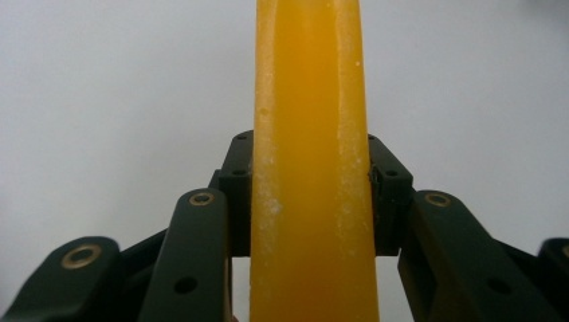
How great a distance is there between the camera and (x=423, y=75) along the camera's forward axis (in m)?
0.211

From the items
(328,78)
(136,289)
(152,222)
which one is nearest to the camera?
(136,289)

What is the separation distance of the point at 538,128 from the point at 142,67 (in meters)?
0.284

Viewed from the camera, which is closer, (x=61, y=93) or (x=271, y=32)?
(x=271, y=32)

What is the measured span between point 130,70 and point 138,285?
0.623 feet

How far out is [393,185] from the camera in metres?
0.078

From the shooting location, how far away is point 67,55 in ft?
0.694

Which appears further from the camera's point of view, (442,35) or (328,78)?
(442,35)

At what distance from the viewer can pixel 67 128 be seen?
0.197 meters

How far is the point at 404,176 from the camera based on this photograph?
0.078 meters

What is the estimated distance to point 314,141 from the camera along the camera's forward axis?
0.266ft

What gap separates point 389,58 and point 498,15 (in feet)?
0.322

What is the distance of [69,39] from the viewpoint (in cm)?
21.5

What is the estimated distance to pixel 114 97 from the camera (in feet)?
0.668

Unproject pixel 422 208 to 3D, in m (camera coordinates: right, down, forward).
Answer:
(0.034, 0.012, 0.072)

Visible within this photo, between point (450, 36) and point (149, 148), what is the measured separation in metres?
0.234

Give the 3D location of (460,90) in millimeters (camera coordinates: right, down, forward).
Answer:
(127, -51, 209)
